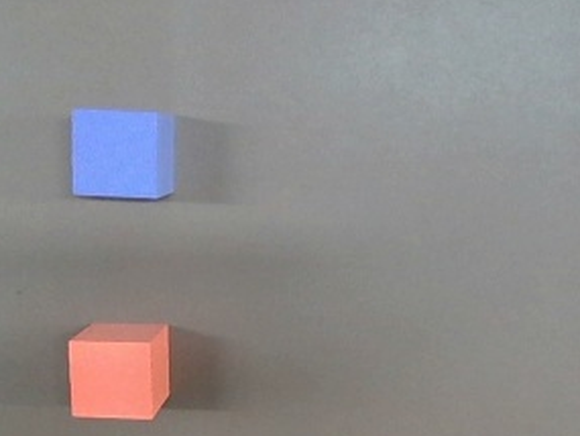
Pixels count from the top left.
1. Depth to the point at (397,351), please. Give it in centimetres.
62.9 centimetres.
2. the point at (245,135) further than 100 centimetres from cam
No.
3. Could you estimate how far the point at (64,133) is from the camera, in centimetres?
63.2 centimetres.
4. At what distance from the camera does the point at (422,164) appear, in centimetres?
61.0 centimetres.
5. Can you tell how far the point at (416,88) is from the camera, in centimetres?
60.5 centimetres.
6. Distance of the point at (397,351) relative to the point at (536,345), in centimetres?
11.1 centimetres.
